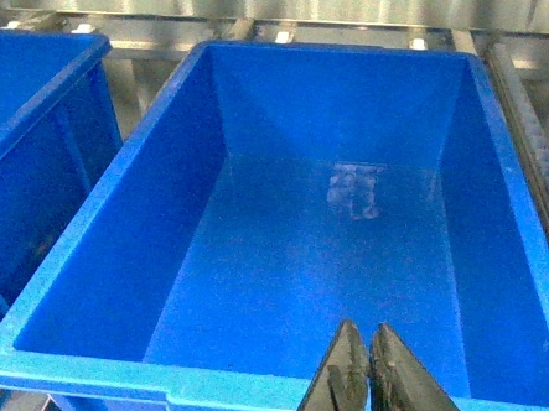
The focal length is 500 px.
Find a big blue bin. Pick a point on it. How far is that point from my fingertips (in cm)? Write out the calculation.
Where the fingertips would meet: at (360, 333), depth ≈ 10.2 cm
Big blue bin: at (299, 190), depth ≈ 69.9 cm
Forward = object depth - fingertip depth = 69.9 - 10.2 = 59.7 cm
Right of the fingertips ≈ -3.4 cm
Down from the fingertips ≈ -7.7 cm
Distance = √(forward² + right² + down²) = √(59.7² + (-3.4)² + (-7.7)²) = 60.3 cm
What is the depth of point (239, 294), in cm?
54.4
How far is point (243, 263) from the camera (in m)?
0.582
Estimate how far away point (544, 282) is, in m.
0.347
